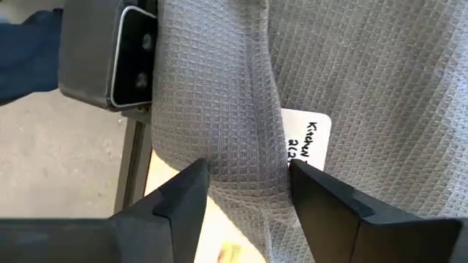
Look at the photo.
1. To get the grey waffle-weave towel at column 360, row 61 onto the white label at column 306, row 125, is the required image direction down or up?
Down
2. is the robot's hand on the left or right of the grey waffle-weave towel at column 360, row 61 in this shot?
Left
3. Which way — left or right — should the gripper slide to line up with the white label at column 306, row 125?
Right
